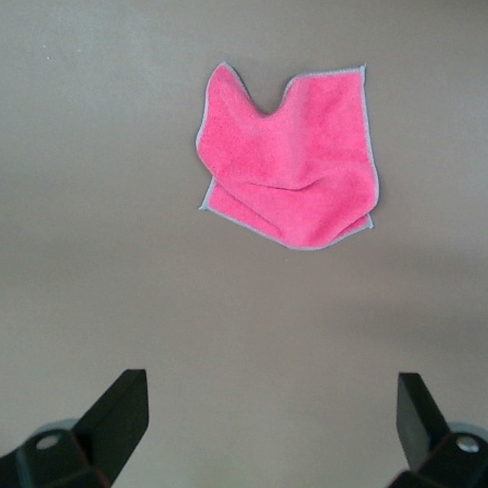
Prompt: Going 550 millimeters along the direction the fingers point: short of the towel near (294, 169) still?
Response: no

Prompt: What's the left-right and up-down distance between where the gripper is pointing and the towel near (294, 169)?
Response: right 1 millimeter and up 86 millimeters

